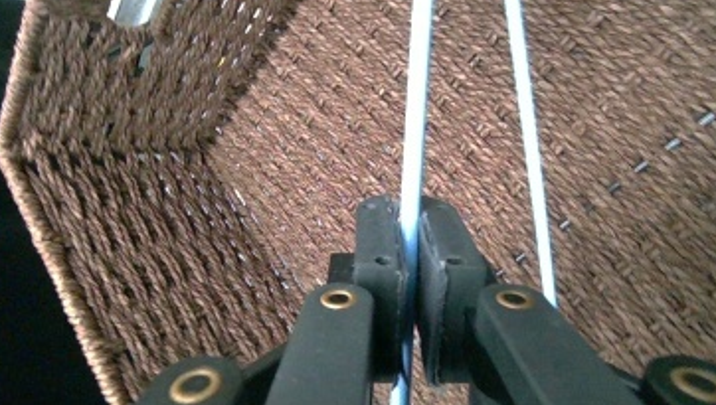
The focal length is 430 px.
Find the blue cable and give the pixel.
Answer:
(414, 119)

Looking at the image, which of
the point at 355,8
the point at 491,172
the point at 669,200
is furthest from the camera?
the point at 355,8

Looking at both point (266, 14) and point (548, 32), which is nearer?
point (548, 32)

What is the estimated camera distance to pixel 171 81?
0.771ft

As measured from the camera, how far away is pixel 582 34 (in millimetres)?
166

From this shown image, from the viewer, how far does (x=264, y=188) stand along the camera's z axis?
0.274 meters

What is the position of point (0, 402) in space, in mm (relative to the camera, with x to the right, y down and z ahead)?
(-460, 257, 546)

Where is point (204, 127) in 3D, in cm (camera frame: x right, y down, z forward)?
(-9.9, -4.8, 27.7)

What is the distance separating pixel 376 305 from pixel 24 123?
20.9 centimetres

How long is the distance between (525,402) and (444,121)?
163mm

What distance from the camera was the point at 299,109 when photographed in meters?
0.250

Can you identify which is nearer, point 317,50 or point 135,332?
point 135,332

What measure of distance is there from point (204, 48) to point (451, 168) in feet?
0.483

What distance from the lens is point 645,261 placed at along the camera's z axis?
6.47 inches

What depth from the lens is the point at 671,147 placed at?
0.510ft

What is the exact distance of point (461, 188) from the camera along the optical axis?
0.203m

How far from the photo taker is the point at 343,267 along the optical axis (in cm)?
9.3

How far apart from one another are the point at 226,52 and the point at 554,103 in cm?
17.6
